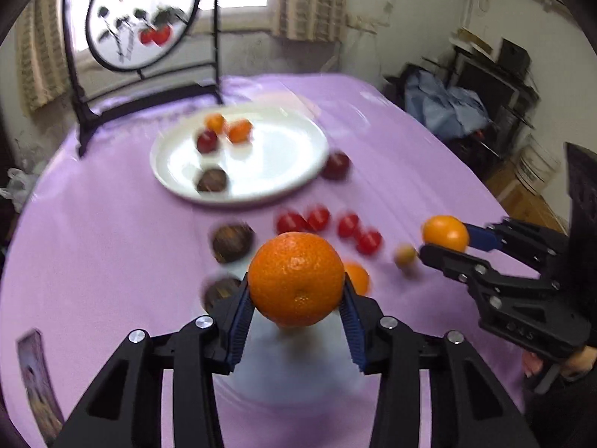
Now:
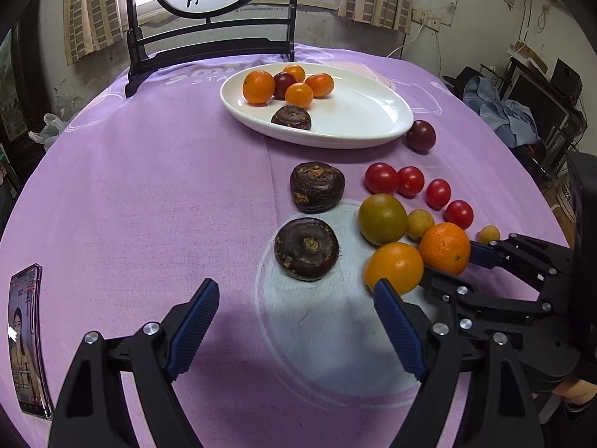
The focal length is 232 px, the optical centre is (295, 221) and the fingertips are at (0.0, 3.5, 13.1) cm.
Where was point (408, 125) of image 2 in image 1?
[322, 163]
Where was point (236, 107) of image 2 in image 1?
[164, 175]
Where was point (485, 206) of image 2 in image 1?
[406, 221]
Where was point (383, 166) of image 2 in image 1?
[286, 216]
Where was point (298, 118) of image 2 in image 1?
[213, 181]
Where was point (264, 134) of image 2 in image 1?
[188, 200]
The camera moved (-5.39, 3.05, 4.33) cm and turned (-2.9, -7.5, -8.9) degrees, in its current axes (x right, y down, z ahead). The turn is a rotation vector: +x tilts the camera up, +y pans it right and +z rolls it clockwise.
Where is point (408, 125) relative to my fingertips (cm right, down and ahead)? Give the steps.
Same point in image 1: (322, 163)
Lens distortion: too large to triangulate
Depth ≈ 22.4 cm
Right of the camera ≈ 12.8 cm
Down from the camera ≈ -10.9 cm
Offset = (right, down, depth) − fingertips = (12.8, -10.9, 22.4) − (0.0, 3.5, 13.1) = (12.8, -14.4, 9.3) cm
Would closing now pinch that exact spot? no
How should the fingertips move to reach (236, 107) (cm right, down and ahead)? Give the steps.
Same point in image 1: (164, 175)
Lens distortion: too large to triangulate
Depth ≈ 25.6 cm
Right of the camera ≈ -7.3 cm
Down from the camera ≈ -14.2 cm
Offset = (right, down, depth) − fingertips = (-7.3, -14.2, 25.6) − (0.0, 3.5, 13.1) = (-7.3, -17.7, 12.5) cm
Would closing now pinch that exact spot? no
